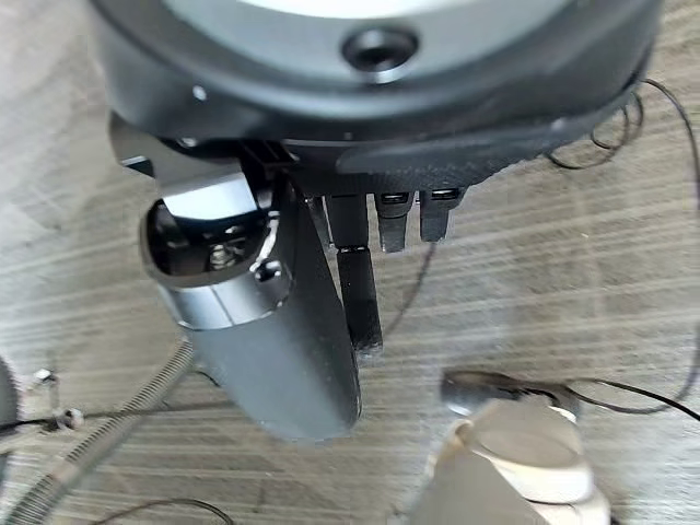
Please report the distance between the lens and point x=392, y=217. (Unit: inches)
5.9in.
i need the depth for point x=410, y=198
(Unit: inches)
5.5in.
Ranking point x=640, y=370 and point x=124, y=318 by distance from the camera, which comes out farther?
Point x=124, y=318.
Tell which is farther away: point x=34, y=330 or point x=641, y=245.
Point x=34, y=330.
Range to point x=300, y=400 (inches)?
3.4in.
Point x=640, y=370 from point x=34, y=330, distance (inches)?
52.9in.
